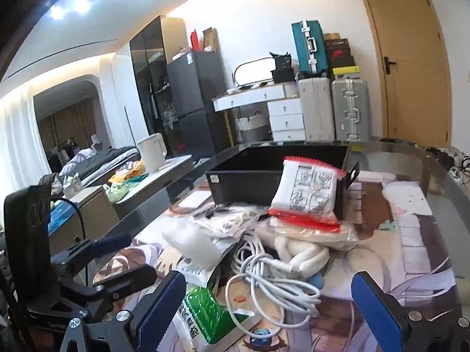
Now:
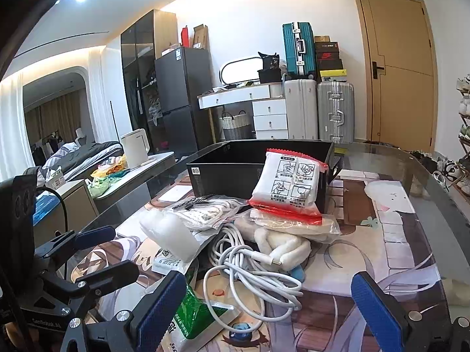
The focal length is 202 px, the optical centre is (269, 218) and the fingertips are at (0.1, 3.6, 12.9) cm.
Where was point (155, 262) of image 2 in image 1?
[177, 269]
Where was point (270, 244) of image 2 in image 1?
[290, 252]
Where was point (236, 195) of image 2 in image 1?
[256, 202]
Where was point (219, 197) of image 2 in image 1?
[238, 205]
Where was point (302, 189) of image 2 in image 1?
[320, 198]
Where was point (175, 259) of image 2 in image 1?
[197, 267]
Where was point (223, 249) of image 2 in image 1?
[244, 256]
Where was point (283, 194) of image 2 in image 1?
[301, 203]
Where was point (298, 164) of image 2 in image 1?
[315, 173]
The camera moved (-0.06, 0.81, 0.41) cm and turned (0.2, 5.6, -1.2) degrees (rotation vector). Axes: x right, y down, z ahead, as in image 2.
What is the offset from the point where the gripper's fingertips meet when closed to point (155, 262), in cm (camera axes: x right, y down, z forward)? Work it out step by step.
Same point in image 1: (177, 269)
Lens distortion: too large to triangulate
Depth ≈ 17.5 cm
Right of the camera ≈ -11.4 cm
Down from the camera ≈ 4.4 cm
Offset = (right, down, depth) - fingertips = (-11.4, 4.4, 17.5) - (0.1, 3.6, 12.9) = (-11.5, 0.8, 4.6) cm
Between the fingers? no
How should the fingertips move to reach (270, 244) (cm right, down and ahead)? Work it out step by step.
Same point in image 1: (290, 252)
Lens distortion: small
Corrected for the turn = (290, 252) rotated by (-0.2, -5.6, 1.2) degrees = (269, 253)
Parallax in y = 253 - 244 = 9 px, too small to triangulate
Depth ≈ 17.3 cm
Right of the camera = (x - centre x) · depth / focal length = (270 - 269) · 17.3 / 202 = 0.1 cm
Down from the camera = (y - centre y) · depth / focal length = (244 - 218) · 17.3 / 202 = 2.2 cm
Offset = (right, down, depth) - fingertips = (0.1, 2.2, 17.3) - (0.1, 3.6, 12.9) = (0.0, -1.4, 4.4) cm
Between the fingers? no
